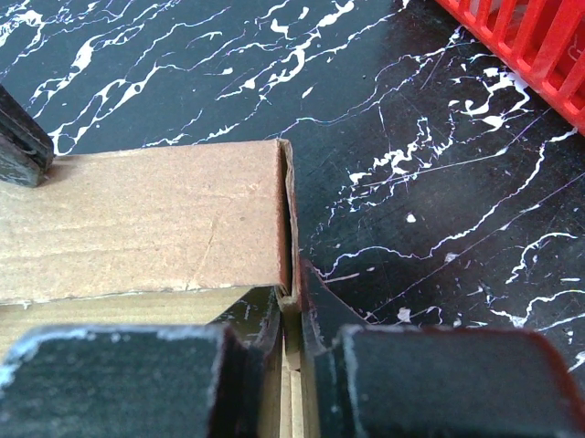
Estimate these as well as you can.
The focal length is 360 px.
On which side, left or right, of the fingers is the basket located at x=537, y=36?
right
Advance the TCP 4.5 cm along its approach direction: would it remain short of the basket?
yes
